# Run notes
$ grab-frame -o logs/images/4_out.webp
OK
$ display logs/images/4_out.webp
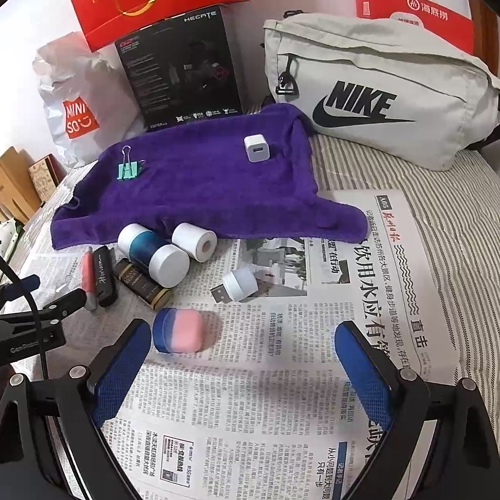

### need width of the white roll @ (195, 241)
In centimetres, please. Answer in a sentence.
A grasp on the white roll @ (195, 241) requires a jaw opening of about 2.5 cm.

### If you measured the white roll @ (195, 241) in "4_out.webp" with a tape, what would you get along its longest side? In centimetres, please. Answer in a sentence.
The longest visible dimension of the white roll @ (195, 241) in "4_out.webp" is 4.1 cm.

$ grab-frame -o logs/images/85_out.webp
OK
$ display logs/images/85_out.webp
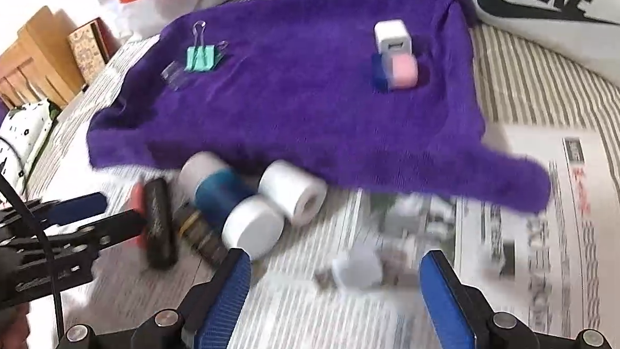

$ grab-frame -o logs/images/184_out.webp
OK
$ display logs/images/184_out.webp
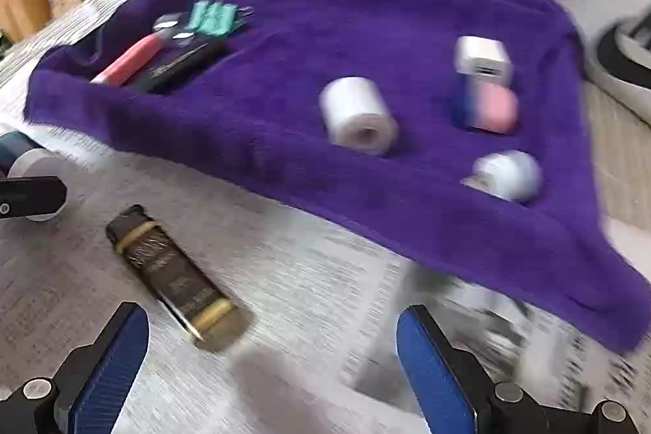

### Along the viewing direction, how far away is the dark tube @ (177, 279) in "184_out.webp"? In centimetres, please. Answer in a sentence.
The distance from the camera to the dark tube @ (177, 279) in "184_out.webp" is 15.7 cm.

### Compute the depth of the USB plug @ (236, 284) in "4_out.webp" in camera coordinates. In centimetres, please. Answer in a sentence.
The scene depth at the USB plug @ (236, 284) in "4_out.webp" is 18.1 cm.

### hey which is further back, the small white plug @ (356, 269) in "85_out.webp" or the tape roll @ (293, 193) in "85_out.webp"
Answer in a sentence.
Of the small white plug @ (356, 269) in "85_out.webp" and the tape roll @ (293, 193) in "85_out.webp", the more distant from the viewpoint is the tape roll.

